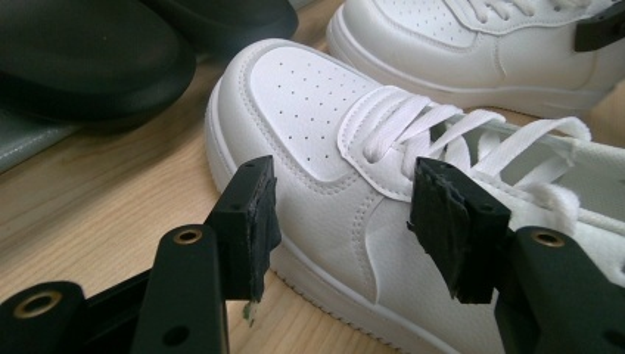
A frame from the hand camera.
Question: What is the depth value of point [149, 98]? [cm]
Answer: It's about 15.1 centimetres away.

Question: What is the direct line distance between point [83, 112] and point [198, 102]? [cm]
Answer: I'd say 7.0 centimetres.

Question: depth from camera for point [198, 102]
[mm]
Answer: Maybe 200 millimetres.

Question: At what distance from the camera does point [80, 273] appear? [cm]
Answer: The depth is 13.3 centimetres.

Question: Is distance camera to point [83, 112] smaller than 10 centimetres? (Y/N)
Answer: N.

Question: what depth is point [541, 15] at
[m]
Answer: 0.222 metres or so.

